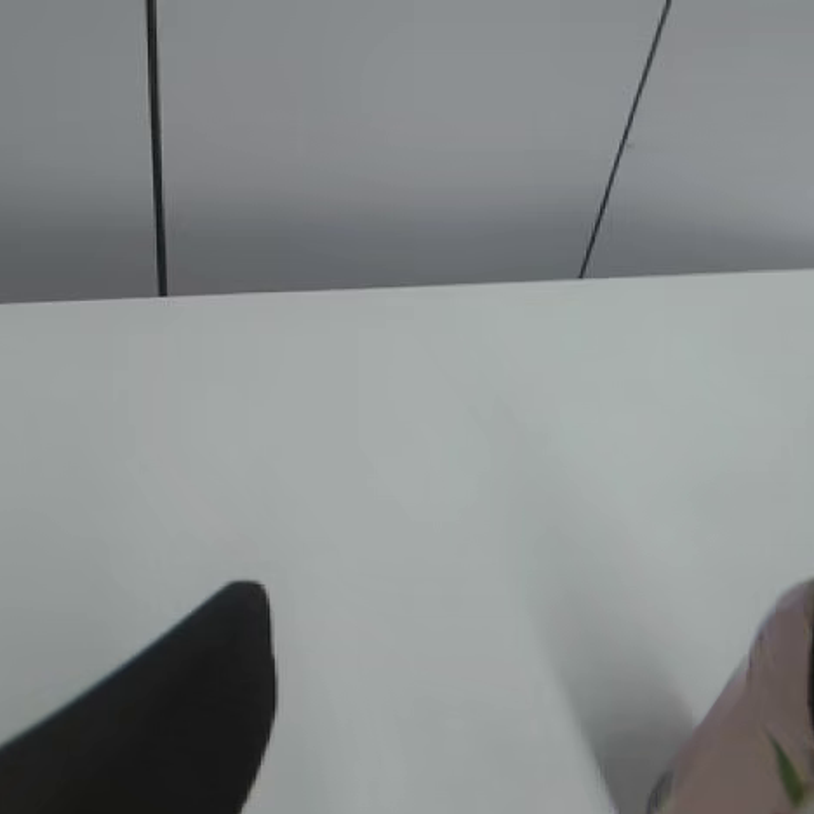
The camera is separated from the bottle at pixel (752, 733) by 30.0 cm.
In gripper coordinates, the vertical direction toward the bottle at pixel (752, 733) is down.
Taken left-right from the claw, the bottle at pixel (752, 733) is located 7.5 cm right.
